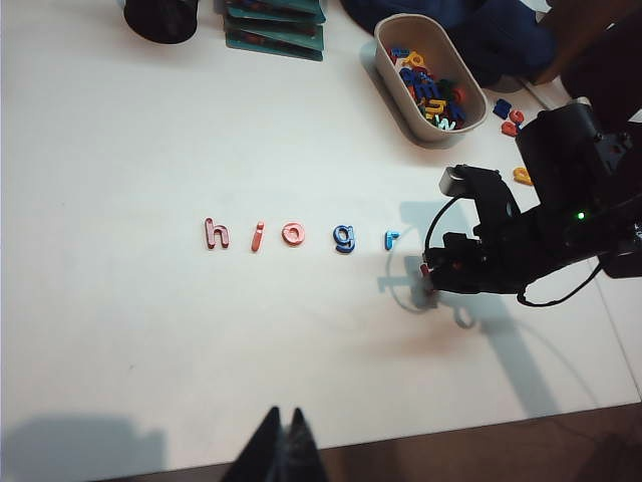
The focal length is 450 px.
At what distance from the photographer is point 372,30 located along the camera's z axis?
68.6 centimetres

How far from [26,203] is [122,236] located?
88mm

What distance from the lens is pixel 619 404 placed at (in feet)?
1.761

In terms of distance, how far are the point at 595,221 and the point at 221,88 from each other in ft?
1.393

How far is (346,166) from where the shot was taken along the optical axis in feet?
1.839

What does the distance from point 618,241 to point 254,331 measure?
311 millimetres

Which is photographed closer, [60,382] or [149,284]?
[60,382]

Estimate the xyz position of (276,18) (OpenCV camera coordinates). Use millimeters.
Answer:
(-69, -290, 594)

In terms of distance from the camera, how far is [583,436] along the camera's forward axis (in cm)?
141.5

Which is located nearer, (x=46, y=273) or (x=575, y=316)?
(x=46, y=273)

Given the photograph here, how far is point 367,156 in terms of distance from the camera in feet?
1.901

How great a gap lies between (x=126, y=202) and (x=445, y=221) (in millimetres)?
367

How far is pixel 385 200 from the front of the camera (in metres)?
0.558

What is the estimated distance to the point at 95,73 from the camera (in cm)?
50.2

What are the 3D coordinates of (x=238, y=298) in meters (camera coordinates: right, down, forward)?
(-0.089, 0.055, 0.443)

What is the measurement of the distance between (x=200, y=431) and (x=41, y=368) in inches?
5.36

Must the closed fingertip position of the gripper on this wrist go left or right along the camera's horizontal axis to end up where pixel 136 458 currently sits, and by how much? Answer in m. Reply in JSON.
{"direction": "left", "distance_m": 0.142}

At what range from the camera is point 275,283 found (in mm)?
462

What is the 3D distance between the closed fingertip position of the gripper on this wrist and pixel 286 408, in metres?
0.339

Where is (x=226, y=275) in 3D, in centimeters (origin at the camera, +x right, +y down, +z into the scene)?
(-10.2, 3.3, 44.9)

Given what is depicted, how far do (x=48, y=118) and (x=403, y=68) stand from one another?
1.468 feet

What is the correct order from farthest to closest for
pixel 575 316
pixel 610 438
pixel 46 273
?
pixel 610 438
pixel 575 316
pixel 46 273

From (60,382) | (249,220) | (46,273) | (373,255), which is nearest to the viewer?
(60,382)

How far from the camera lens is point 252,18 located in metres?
0.592

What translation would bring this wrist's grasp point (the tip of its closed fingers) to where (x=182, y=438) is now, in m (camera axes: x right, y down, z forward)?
(-0.112, 0.123, 0.282)

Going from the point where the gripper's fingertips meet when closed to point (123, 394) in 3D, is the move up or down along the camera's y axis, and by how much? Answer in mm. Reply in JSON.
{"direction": "down", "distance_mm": 87}

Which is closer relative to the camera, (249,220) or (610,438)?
(249,220)
